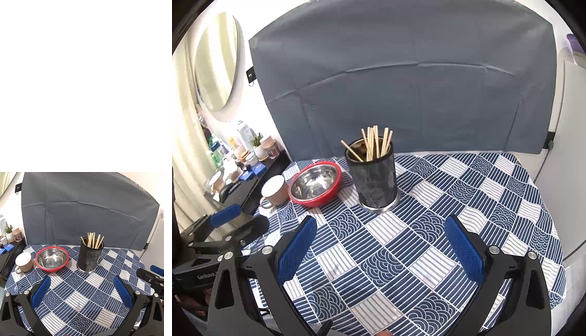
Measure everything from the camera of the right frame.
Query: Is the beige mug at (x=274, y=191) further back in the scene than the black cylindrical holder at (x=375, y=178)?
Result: yes
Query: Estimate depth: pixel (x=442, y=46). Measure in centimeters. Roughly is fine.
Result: It's about 31 centimeters away.
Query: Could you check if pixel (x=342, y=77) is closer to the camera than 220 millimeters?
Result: no
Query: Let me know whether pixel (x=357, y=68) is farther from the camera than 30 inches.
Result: no
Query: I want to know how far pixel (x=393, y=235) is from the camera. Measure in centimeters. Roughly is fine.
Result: Pixel (x=393, y=235) sits about 35 centimeters away.
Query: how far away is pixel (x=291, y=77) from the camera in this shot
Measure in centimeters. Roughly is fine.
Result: Close to 41 centimeters.
